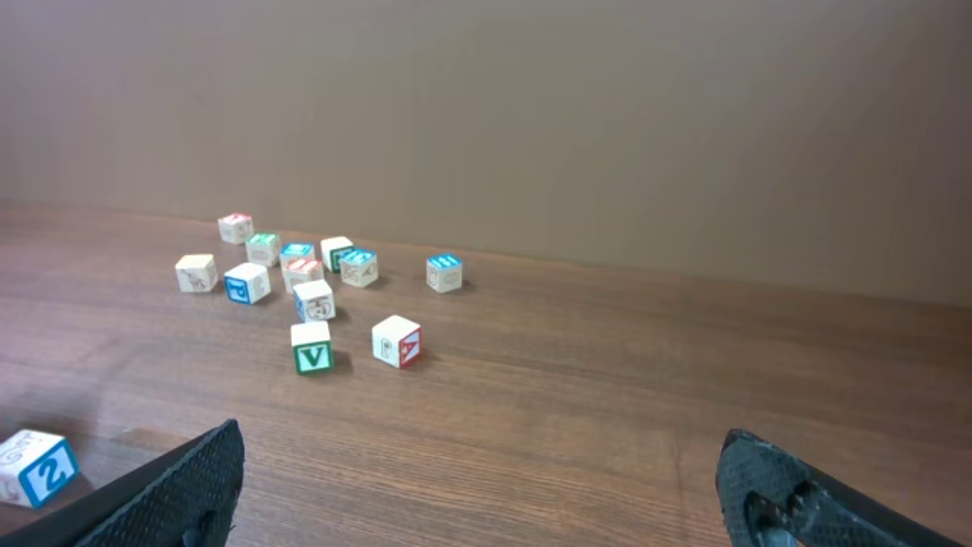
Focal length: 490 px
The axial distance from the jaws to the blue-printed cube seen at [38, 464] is 5.2 inches.
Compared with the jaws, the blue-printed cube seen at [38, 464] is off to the left.
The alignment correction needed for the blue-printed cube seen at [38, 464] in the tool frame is 9.8 inches to the left and 5.6 inches down.
